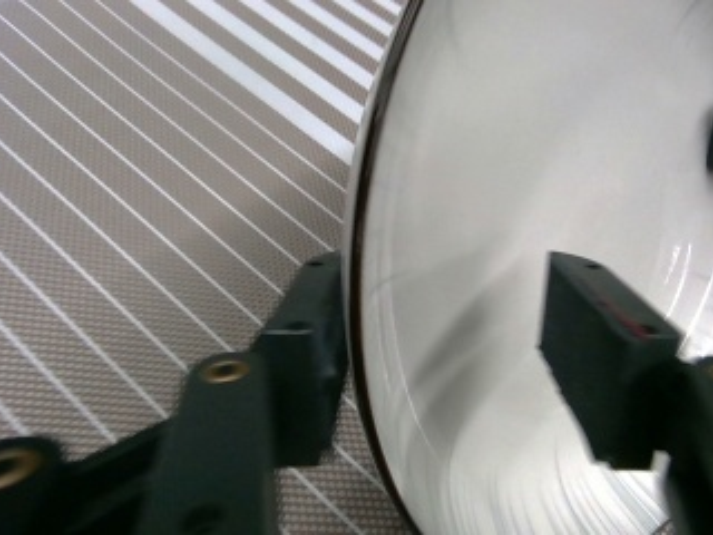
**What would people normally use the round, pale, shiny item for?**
Serving food

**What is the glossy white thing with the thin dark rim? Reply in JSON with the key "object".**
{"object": "plate"}

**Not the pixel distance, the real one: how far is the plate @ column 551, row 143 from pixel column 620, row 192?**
0.038 metres.

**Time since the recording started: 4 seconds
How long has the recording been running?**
The recording has been running for 4 seconds.

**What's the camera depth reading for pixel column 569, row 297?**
0.087 metres.

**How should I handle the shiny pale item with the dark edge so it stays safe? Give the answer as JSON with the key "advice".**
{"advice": "Grip it gently but firmly by the rim, and set it down softly so it doesn't chip or crack."}

